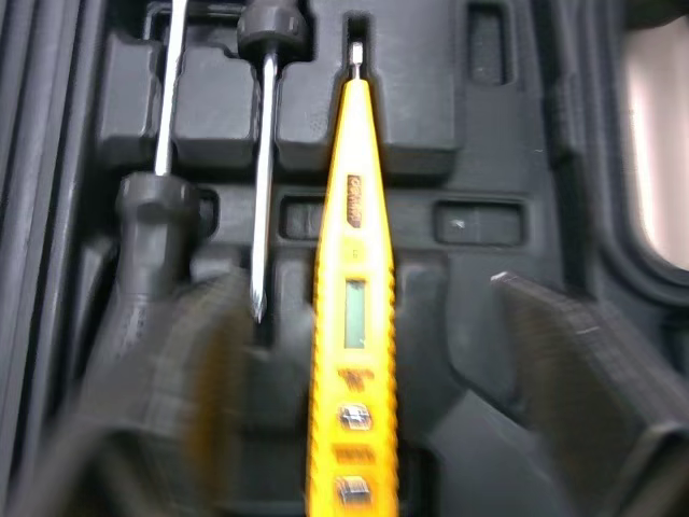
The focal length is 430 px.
Pixel (309,391) has a depth from the camera of 4.2 in.
Of pixel (590,411) and pixel (507,269), the shallower in depth is pixel (590,411).
Measured from the camera, pixel (380,254) is 4.2 in away.
As the crow flies, pixel (671,329) to pixel (380,254) is 3.3 in.
In this photo, of pixel (68,212) and pixel (401,208), the more distant one is pixel (401,208).
Seen from the camera, pixel (671,329) lies at a depth of 4.5 in.
Between pixel (401,208) and pixel (309,391), the distance is 2.3 in.
